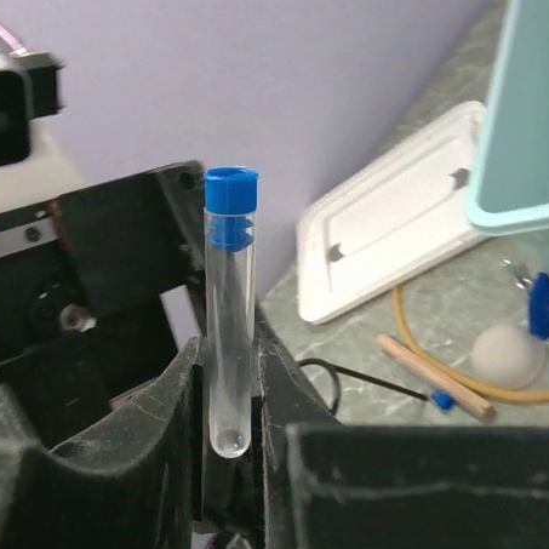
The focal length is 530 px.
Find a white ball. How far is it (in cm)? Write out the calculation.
Pixel: (508, 354)
Edges: (500, 387), (516, 325)
Size in the image = √((516 - 500)² + (387 - 325)²) = 64 px
True size ≈ 5.8 cm
Depth = focal length · true size / size in the image = 530 · 5.8 / 64 = 48.0 cm
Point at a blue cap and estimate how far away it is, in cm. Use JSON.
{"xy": [230, 192], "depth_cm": 12.4}
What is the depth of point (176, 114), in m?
0.66
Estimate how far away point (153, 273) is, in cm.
21.3
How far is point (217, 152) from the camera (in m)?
0.70
